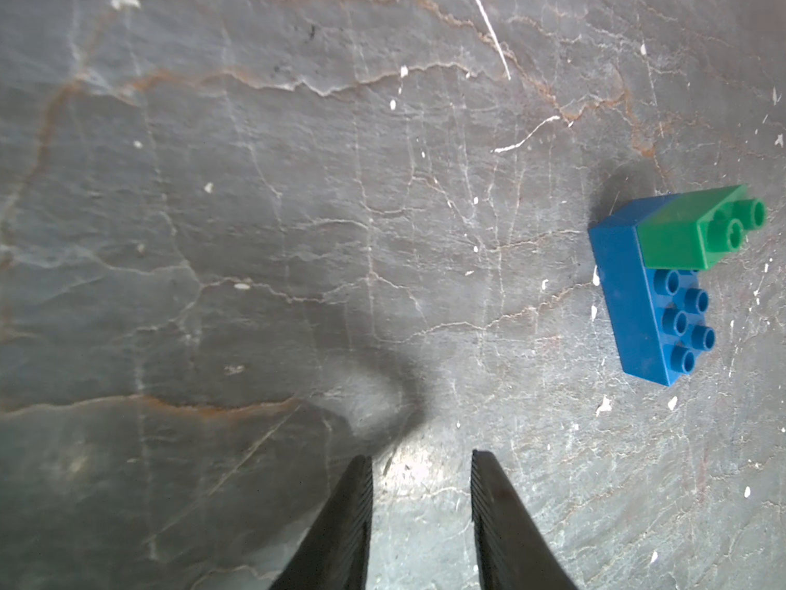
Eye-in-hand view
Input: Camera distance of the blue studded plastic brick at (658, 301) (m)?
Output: ~0.131 metres.
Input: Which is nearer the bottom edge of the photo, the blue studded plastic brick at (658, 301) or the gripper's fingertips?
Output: The gripper's fingertips.
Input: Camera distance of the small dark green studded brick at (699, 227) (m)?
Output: ~0.106 metres.
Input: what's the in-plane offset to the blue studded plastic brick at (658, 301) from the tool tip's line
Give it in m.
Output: Right by 0.089 metres, then up by 0.022 metres.
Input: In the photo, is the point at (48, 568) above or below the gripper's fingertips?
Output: Below.
